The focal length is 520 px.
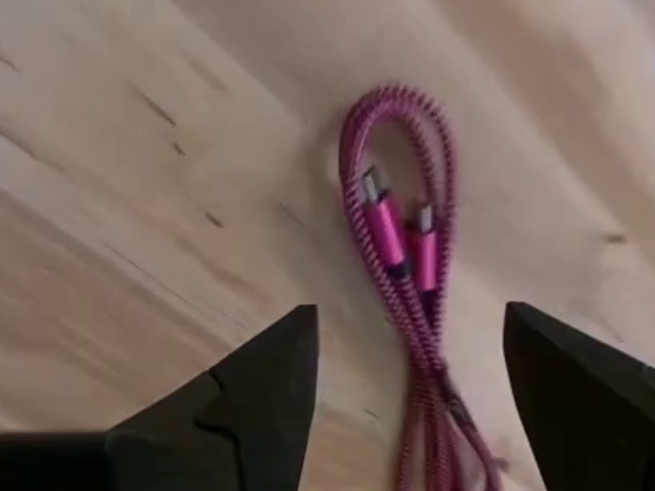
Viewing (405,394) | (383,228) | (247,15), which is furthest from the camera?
(405,394)

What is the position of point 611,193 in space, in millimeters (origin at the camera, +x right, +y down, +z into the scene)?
(92, -17, 159)

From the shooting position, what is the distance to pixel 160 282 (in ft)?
0.44

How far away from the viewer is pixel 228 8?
0.389 feet

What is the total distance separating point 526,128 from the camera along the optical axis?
145mm

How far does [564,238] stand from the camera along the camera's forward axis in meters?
0.16

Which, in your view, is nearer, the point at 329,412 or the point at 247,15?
the point at 247,15

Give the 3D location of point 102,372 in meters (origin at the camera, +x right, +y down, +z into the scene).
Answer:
(-0.058, 0.033, 0.140)

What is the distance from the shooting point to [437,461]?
0.17 m

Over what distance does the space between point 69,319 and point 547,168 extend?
139 mm

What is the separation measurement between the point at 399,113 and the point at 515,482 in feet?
0.48

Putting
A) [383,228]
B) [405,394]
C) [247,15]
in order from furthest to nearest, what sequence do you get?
[405,394], [383,228], [247,15]

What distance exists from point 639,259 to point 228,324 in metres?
0.14

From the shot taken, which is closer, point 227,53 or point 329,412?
point 227,53

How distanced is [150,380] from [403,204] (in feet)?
0.28

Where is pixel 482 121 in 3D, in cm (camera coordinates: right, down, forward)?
(4.4, -3.5, 14.1)

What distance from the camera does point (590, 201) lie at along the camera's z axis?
0.16 meters

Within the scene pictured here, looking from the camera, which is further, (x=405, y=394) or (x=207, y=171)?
(x=405, y=394)

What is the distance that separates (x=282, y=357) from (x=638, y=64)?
14.1cm

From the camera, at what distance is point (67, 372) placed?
138mm

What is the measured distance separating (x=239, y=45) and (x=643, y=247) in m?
0.15

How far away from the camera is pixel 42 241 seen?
126 mm

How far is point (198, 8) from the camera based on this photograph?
4.62 inches
